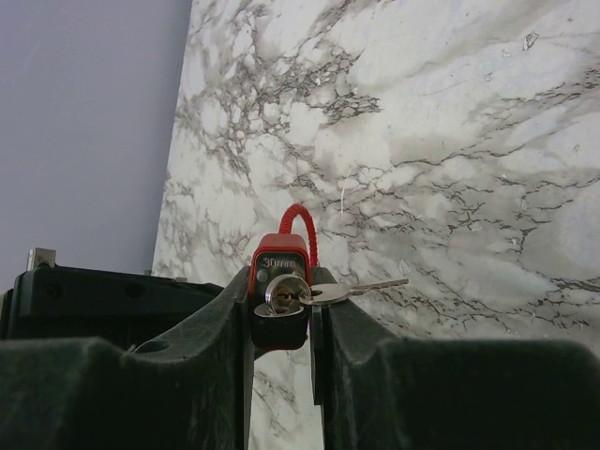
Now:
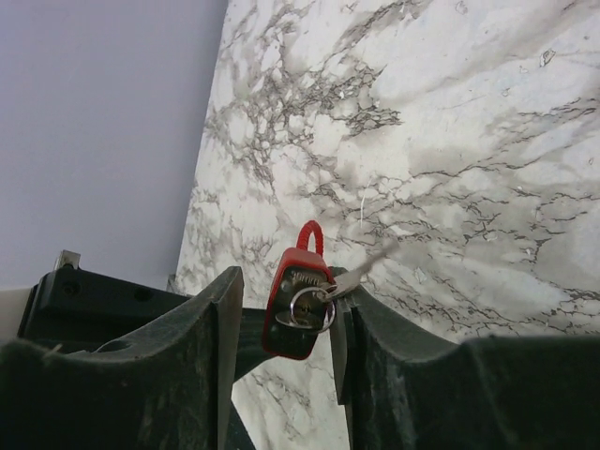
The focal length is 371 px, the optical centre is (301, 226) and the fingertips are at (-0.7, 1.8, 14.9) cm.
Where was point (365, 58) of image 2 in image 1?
[341, 43]
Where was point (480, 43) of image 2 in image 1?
[461, 26]
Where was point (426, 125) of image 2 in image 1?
[406, 112]
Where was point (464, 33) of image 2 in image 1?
[444, 15]
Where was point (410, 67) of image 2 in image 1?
[388, 52]
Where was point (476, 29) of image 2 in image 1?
[457, 11]
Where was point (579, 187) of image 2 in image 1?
[565, 174]
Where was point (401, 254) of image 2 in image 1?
[384, 246]
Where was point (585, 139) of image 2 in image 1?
[570, 125]
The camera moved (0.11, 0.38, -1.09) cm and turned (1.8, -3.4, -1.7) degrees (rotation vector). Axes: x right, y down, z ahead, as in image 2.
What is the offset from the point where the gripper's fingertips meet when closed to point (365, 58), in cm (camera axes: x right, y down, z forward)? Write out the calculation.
Match in image 1: (341, 43)
Lens distortion: small
Without the rotation = (341, 43) rotated by (-1.8, 3.4, 1.7) degrees = (368, 57)
Disparity in x = 368 - 365 = 3 px, too small to triangulate
Depth by eye: about 32.7 cm
Right of the camera: about 5.6 cm
Down from the camera: about -15.0 cm
Offset = (right, down, depth) - fingertips = (5.6, -15.0, 32.7) - (-0.7, 1.8, 14.9) = (6.3, -16.8, 17.8) cm
Between the fingers? no
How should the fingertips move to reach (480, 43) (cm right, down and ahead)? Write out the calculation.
Match in image 1: (461, 26)
Lens distortion: small
Without the rotation = (461, 26) rotated by (-1.8, 3.4, 1.7) degrees = (491, 41)
Disparity in x = 491 - 480 = 11 px
Pixels from centre = 491 - 301 = 190 px
Depth = (focal length * move right - pixels from centre * move ahead) / disparity = (371 * 0.11 - 190 * (-1.09)) / 11 = (40.81 - (-207.1)) / 11 = 247.91 / 11 = 22.5 cm
Right of the camera: about 11.0 cm
Down from the camera: about -11.3 cm
Offset = (right, down, depth) - fingertips = (11.0, -11.3, 22.5) - (-0.7, 1.8, 14.9) = (11.7, -13.1, 7.6) cm
Between the fingers? no
